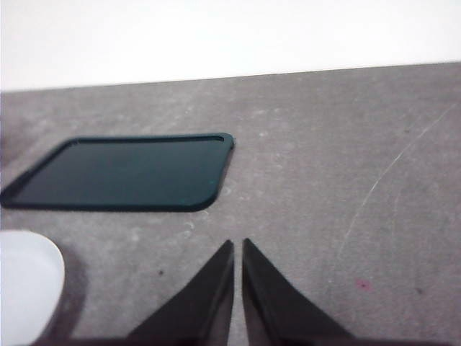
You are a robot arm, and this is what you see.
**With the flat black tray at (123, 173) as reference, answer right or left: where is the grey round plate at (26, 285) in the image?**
Left

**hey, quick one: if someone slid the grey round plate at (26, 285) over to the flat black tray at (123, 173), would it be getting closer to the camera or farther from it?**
Farther

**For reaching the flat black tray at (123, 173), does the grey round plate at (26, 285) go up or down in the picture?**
Up

